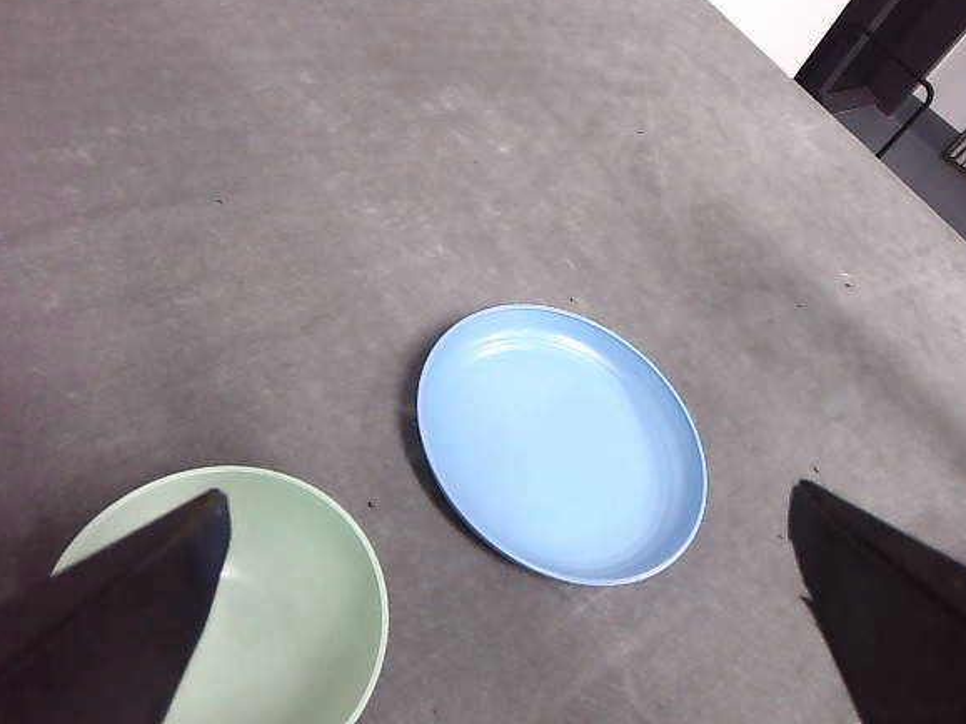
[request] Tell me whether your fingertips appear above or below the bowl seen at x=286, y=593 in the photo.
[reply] Above
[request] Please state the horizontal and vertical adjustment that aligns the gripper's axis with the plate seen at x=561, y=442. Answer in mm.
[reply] Right: 31 millimeters and down: 176 millimeters
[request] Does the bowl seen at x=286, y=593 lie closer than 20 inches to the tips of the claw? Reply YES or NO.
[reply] YES
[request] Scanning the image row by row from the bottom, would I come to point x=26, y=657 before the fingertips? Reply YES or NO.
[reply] YES
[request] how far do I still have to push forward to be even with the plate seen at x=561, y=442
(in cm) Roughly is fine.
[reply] 33 centimeters
